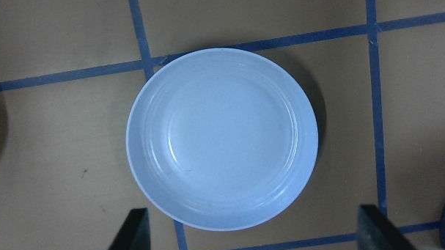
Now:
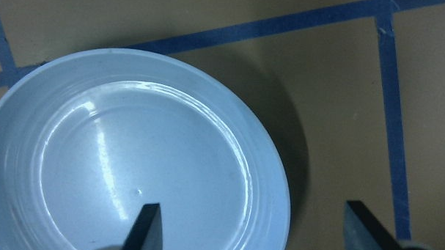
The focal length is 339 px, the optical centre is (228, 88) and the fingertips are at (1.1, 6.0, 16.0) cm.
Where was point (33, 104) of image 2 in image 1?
[164, 82]
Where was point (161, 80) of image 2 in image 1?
[244, 66]
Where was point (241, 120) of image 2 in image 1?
[291, 92]
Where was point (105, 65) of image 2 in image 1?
[212, 58]
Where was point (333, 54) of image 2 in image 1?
[343, 55]
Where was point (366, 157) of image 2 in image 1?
[359, 117]
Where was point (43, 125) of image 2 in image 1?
[168, 94]
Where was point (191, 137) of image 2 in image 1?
[258, 102]
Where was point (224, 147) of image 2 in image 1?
[277, 109]
